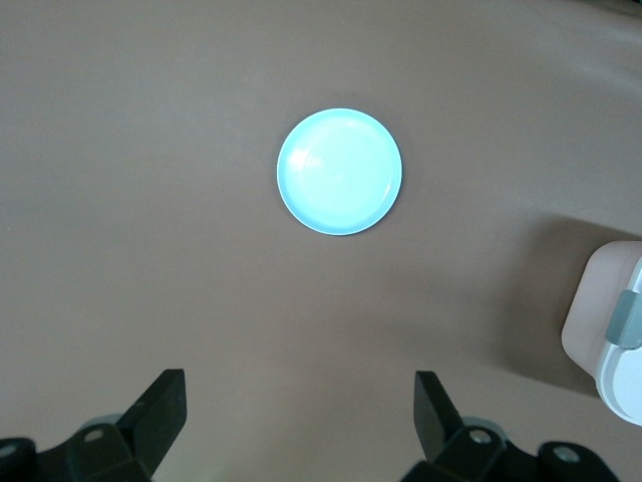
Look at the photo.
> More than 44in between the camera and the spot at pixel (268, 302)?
no
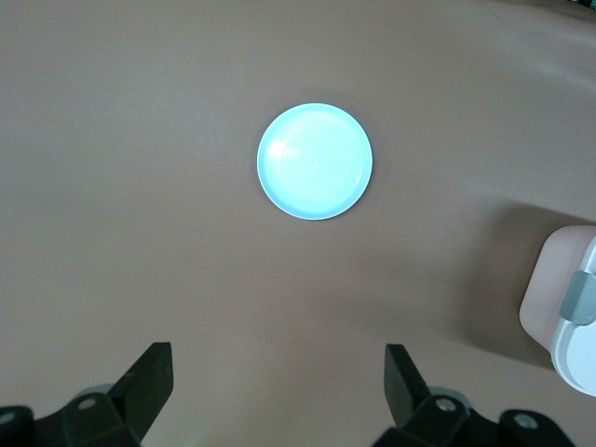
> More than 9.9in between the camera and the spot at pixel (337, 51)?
yes
